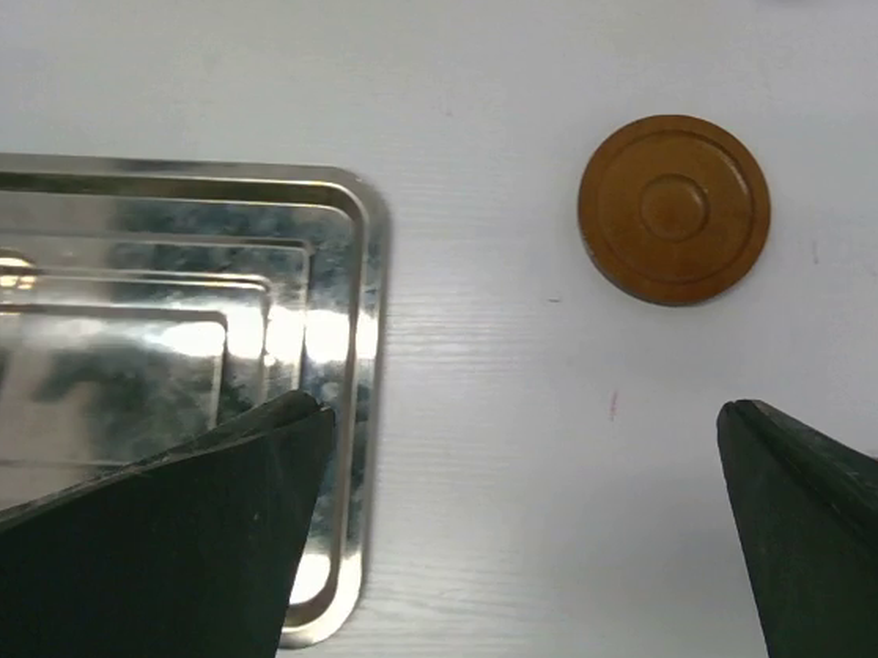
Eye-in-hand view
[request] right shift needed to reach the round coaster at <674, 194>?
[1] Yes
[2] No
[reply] [1] Yes
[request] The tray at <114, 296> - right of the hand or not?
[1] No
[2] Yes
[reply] [1] No
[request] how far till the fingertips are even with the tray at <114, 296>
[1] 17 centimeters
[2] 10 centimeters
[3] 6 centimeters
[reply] [1] 17 centimeters
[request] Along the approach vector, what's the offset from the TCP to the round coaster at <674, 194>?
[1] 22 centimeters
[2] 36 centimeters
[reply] [1] 22 centimeters
